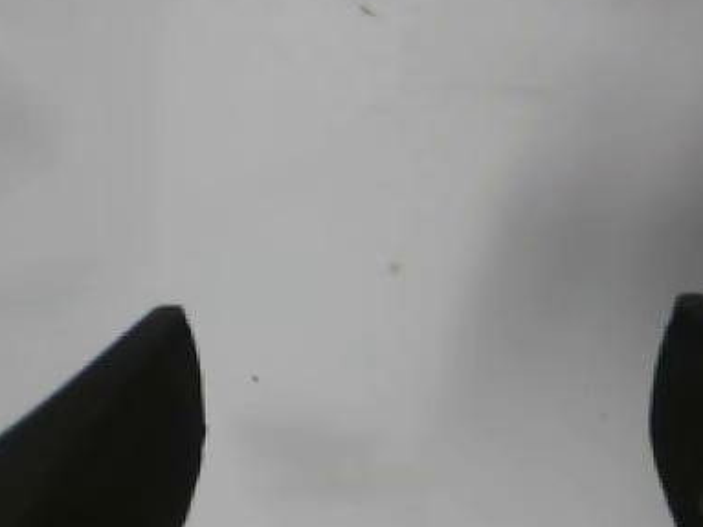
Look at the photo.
In this image, the depth of pixel x=368, y=415 is roughly 32.6 centimetres.
Seen from the camera, pixel x=156, y=26 lies at a depth of 29.4 centimetres.
The picture puts pixel x=259, y=281 at a depth of 31.7 centimetres.
In camera coordinates, pixel x=217, y=504 has a depth of 34.7 centimetres.
The distance from pixel x=217, y=504 to pixel x=368, y=415 is 6.7 centimetres.
